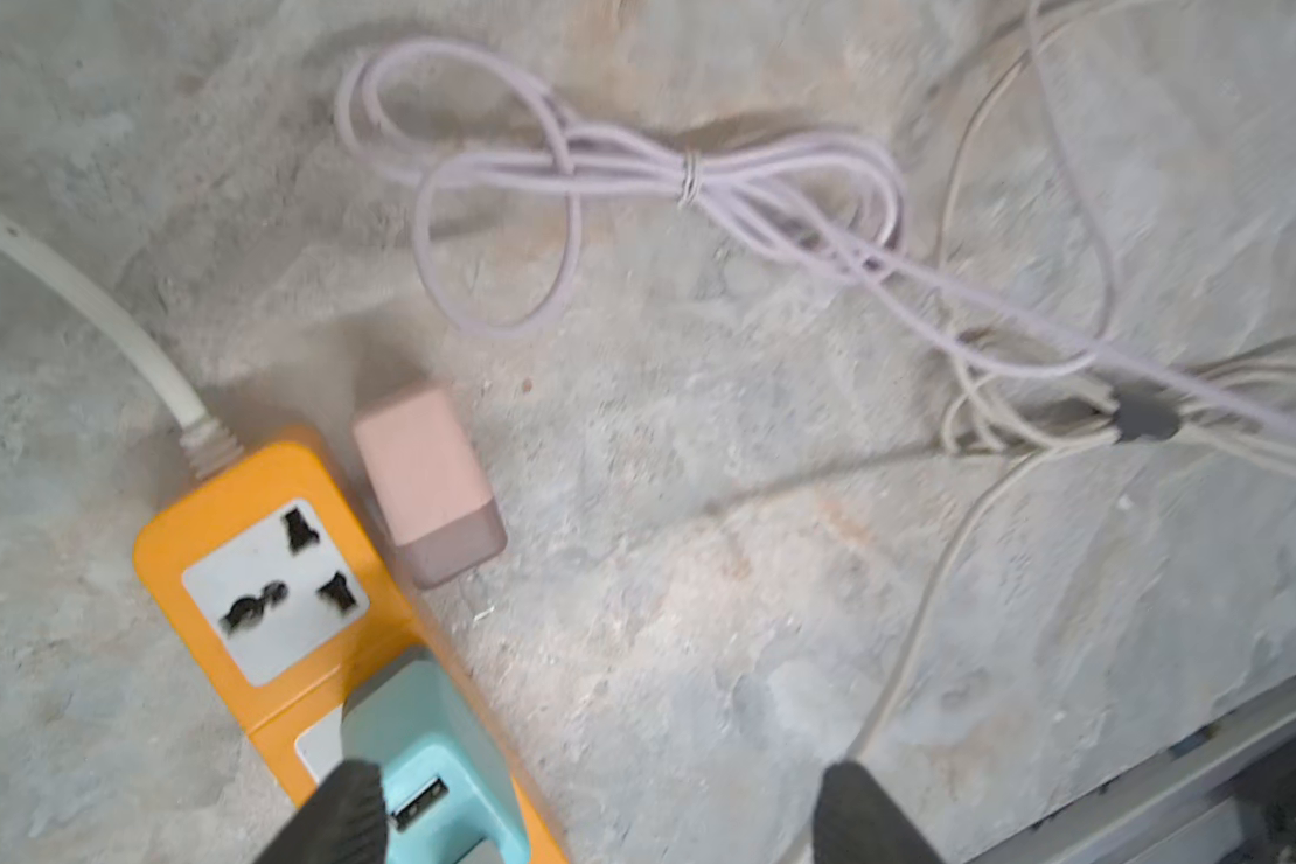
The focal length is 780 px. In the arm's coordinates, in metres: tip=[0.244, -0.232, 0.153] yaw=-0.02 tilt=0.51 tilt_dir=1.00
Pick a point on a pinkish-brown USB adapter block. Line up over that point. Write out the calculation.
Pinkish-brown USB adapter block: pixel (430, 482)
Spot straight below the gripper: (489, 542)
Gap right in the picture ≈ -0.014 m
Gap up in the picture ≈ 0.015 m
Picture right, in the arm's axes = (cos(yaw), sin(yaw)) = (cos(-0.02), sin(-0.02)) = (1.000, -0.020)
Picture up, in the arm's axes = (-sin(yaw), cos(yaw)) = (0.020, 1.000)
Move = gap right × picture right + gap up × picture up = -0.014 × (1.000, -0.020) + 0.015 × (0.020, 1.000) = (-0.014, 0.015) m
Target = tip + move = (0.244, -0.232) + (-0.014, 0.015) = (0.230, -0.217) m
Distance to move = √((-0.014)² + 0.015²) = 0.021 m
Lined up already (within 0.02 m)? 0.021 ≥ 0.02, so no
